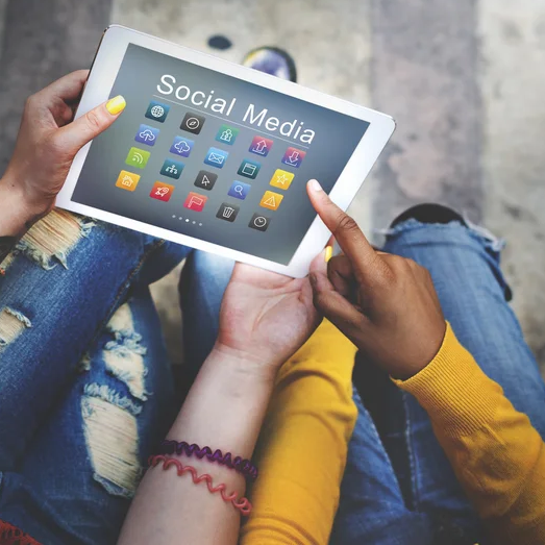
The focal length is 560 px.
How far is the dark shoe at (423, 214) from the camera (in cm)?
98.6
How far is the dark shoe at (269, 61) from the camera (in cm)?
118.7
